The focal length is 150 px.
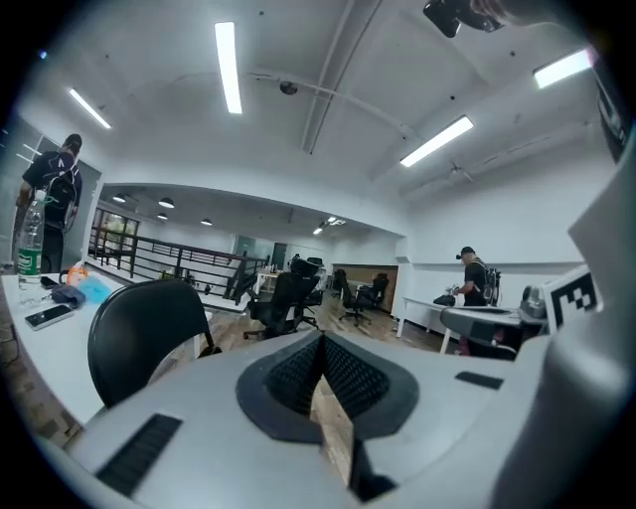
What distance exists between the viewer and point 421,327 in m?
3.014

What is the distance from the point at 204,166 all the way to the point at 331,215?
3.048 meters

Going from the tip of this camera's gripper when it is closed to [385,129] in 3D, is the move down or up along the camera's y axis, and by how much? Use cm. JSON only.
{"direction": "up", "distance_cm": 233.2}

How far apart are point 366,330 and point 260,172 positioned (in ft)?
12.786

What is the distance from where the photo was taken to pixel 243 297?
3168mm

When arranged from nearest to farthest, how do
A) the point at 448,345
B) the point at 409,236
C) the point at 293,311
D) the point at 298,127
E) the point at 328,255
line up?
1. the point at 293,311
2. the point at 448,345
3. the point at 298,127
4. the point at 409,236
5. the point at 328,255

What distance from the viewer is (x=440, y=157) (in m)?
2.144

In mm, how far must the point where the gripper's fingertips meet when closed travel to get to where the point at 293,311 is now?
1620

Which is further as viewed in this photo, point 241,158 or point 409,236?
point 409,236

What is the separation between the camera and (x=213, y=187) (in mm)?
2574

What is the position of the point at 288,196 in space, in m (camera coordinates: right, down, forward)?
(-0.664, -1.250, 2.939)

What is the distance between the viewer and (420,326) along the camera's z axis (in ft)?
10.009

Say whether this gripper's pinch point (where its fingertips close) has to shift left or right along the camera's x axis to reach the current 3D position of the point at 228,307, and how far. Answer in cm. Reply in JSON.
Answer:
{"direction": "left", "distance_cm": 173.9}

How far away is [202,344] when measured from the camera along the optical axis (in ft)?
4.267

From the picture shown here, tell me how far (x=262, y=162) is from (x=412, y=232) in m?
4.031

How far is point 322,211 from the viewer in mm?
3105

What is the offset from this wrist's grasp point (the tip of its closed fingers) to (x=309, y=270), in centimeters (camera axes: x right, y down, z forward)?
(-11.9, 8.2, 134.4)

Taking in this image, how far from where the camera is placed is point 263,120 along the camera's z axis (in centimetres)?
230.9

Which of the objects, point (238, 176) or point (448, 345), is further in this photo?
point (238, 176)

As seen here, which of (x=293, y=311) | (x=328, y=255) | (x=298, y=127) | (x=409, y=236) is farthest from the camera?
(x=328, y=255)

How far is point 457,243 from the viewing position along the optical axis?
2452 mm

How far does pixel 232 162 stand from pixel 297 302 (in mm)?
3191

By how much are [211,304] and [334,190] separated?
344.6 cm

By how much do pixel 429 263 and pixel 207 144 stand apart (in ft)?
19.088

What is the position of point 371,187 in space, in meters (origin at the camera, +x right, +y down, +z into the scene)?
(1.240, -1.725, 3.435)

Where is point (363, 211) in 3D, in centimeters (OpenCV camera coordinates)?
(98.0, -106.4, 334.9)

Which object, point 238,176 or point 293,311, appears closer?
point 293,311
